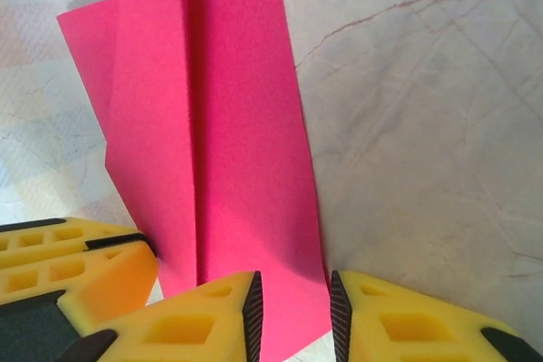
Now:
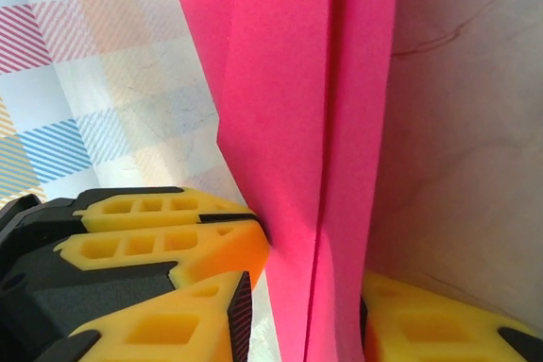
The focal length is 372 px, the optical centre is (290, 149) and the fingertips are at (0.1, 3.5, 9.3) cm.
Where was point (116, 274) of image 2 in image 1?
out of view
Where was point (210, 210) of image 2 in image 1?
[96, 236]
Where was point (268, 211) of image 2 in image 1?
[157, 229]
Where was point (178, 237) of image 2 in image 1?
[64, 267]
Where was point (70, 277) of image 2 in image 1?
out of view
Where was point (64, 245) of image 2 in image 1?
out of view
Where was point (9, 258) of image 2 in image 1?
out of view
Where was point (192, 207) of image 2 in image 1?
[76, 236]
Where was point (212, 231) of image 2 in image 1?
[100, 256]
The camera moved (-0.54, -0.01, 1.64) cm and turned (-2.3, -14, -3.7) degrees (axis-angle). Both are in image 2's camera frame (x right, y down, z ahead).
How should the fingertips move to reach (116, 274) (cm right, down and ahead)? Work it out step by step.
Match in image 1: out of view, so can't triangulate
Estimated depth ≈ 9.9 cm
Right of the camera = (x - centre x) * depth / focal length = (116 - 290) * 9.9 / 372 = -4.6 cm
Down from the camera = (y - centre y) * depth / focal length = (274 - 149) * 9.9 / 372 = 3.3 cm
From the fingertips = (right, down, depth) - fingertips = (-4.6, 3.3, 9.9) - (0.1, 3.5, 9.3) = (-4.7, -0.2, 0.6) cm
Would closing now pinch that exact spot? maybe
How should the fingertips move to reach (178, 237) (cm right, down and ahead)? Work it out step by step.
Match in image 1: (64, 267)
Lens distortion: small
With the camera's turn undone = (64, 267) rotated by (2.3, 14, 3.7) degrees = (170, 229)
Shift in x = 170 - 178 = -8 px, too small to triangulate
Estimated depth ≈ 12.0 cm
Right of the camera = (x - centre x) * depth / focal length = (178 - 290) * 12.0 / 372 = -3.6 cm
Down from the camera = (y - centre y) * depth / focal length = (237 - 149) * 12.0 / 372 = 2.8 cm
From the fingertips = (right, down, depth) - fingertips = (-3.6, 2.8, 12.0) - (0.1, 3.5, 9.3) = (-3.7, -0.7, 2.7) cm
Would closing now pinch that exact spot? no
